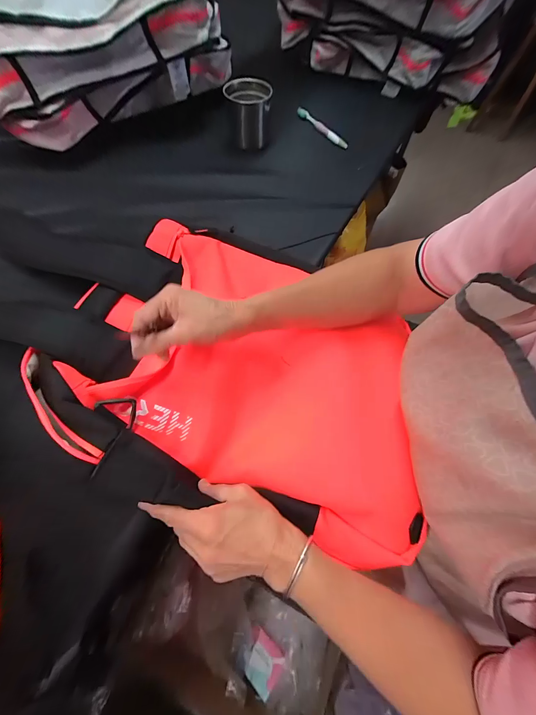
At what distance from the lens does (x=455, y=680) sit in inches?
8.46

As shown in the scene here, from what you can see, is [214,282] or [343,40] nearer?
[214,282]

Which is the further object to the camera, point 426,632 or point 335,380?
point 335,380

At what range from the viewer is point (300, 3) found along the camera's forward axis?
32.05 inches

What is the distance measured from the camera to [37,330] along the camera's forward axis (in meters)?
0.37

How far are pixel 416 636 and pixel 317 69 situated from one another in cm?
129.6

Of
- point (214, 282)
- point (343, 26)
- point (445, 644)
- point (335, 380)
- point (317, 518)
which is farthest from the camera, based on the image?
point (343, 26)

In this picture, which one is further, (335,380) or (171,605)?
(171,605)

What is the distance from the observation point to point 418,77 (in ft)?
2.46

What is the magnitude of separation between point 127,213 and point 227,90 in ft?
1.20

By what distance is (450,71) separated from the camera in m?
0.75

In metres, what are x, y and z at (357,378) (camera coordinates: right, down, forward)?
(0.122, 0.029, 0.377)

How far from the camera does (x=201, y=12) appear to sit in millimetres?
566

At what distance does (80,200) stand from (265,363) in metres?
0.52

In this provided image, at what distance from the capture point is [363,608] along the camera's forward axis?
252mm

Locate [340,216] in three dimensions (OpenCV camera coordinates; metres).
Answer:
(0.149, -0.289, 0.568)

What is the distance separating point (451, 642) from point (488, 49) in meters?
1.21

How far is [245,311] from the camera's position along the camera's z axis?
0.30 meters

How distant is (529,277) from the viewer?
0.22m

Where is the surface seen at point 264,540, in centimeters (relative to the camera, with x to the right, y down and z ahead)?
(-0.3, 17.7, 26.8)

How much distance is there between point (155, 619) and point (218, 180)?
0.94 meters

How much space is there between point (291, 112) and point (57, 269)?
702 millimetres

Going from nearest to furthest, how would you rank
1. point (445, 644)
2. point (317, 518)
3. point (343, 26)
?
point (445, 644)
point (317, 518)
point (343, 26)
